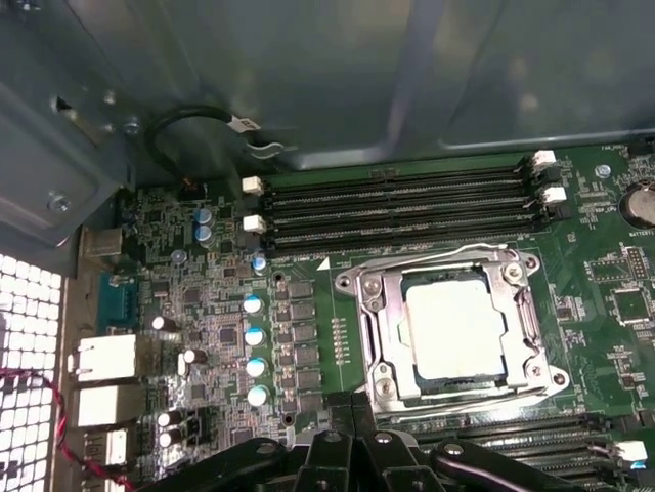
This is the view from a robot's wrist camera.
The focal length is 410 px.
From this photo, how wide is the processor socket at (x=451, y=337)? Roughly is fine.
8 centimetres.
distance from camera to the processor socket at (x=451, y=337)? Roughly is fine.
19 centimetres.
